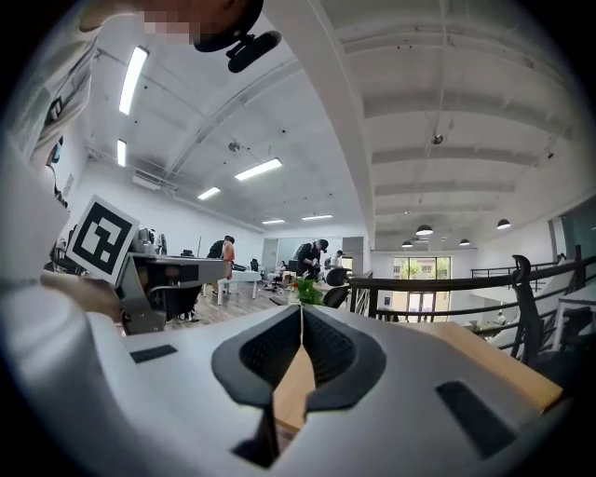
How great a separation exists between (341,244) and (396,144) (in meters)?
4.087

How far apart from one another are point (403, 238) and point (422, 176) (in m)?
4.338

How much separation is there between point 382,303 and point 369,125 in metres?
8.346

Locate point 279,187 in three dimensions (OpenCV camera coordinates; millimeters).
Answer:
(-715, -1750, 4836)

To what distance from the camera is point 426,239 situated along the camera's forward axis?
17.237 ft

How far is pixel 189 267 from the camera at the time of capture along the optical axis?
13.6 cm

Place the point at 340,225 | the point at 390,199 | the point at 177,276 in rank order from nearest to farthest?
1. the point at 177,276
2. the point at 390,199
3. the point at 340,225

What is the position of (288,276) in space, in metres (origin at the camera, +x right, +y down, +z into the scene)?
(-0.490, 1.668, 5.781)

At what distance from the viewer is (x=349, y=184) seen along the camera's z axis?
4303 millimetres

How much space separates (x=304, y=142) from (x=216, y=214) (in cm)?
466.8

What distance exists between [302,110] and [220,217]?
209.63 inches

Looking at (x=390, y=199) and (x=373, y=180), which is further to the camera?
(x=390, y=199)

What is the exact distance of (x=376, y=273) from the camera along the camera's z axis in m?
7.181

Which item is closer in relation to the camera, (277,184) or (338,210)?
(277,184)

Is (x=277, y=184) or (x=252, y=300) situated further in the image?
(x=277, y=184)

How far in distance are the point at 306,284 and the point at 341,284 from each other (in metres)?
0.551

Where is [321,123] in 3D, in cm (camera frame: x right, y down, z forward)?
(42.5, -220.4, 228.6)

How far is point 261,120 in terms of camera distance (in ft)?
7.376

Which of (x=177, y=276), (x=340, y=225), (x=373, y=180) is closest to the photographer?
(x=177, y=276)

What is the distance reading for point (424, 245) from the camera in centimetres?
562.1

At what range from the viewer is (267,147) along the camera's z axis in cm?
300.1

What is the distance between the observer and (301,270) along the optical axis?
2776 millimetres

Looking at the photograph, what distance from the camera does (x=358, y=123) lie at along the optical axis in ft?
2.925
